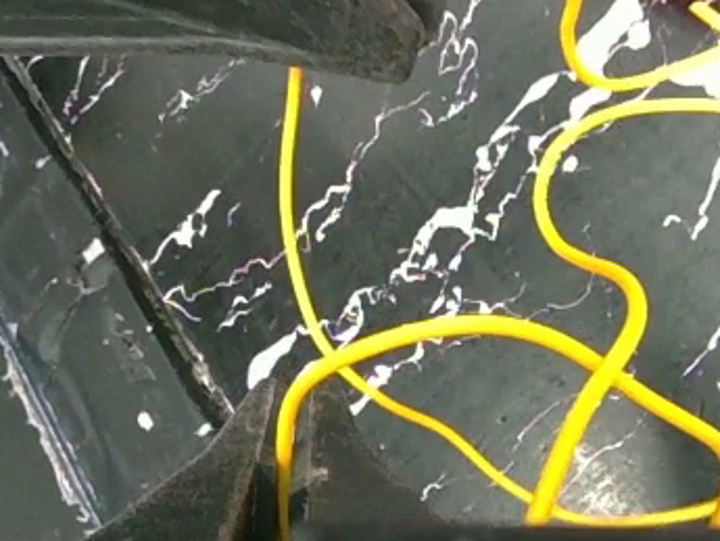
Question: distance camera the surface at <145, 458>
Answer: 345mm

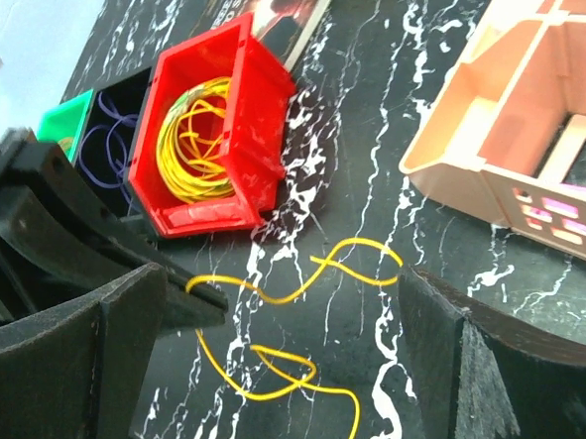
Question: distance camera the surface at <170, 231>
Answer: 403mm

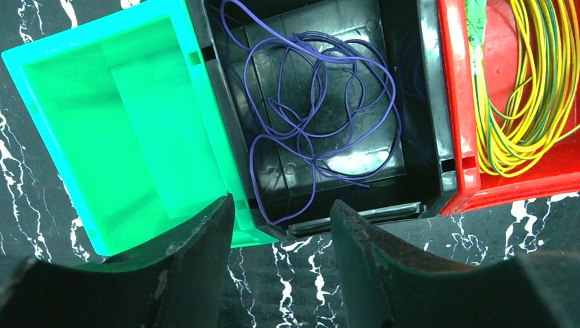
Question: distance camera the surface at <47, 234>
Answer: 316mm

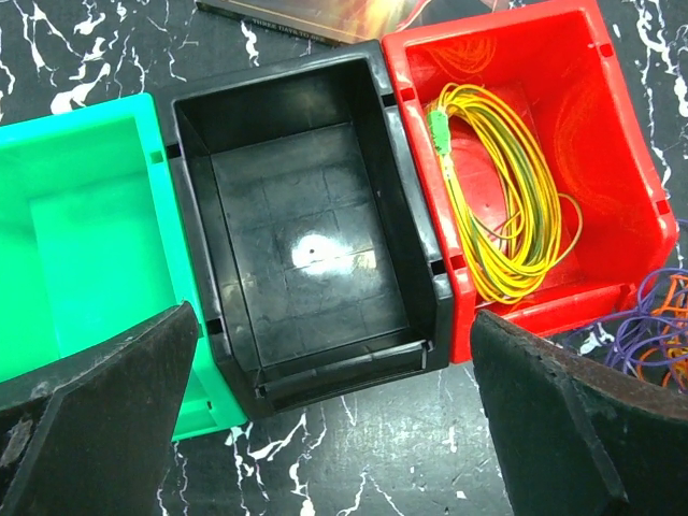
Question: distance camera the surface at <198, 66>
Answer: 318mm

